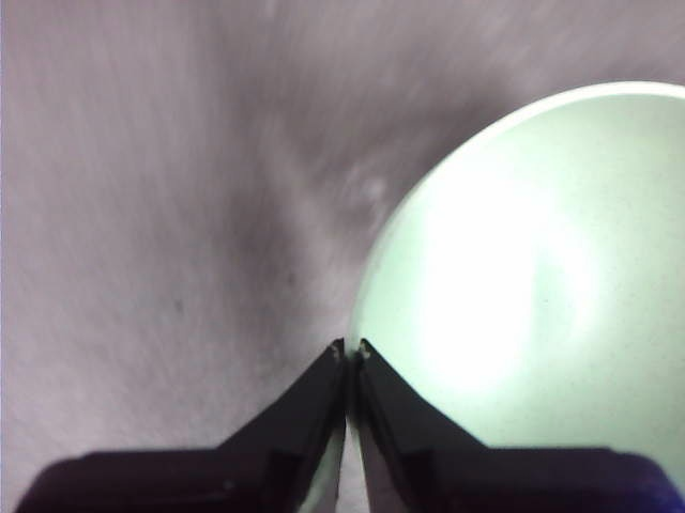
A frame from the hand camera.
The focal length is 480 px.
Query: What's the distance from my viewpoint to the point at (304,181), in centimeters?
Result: about 33.3 cm
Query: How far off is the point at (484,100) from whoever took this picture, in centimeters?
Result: about 34.5 cm
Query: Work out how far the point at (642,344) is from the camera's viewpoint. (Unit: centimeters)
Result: about 16.8 cm
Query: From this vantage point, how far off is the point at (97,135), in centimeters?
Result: about 33.1 cm
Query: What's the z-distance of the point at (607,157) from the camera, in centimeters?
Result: about 14.7 cm
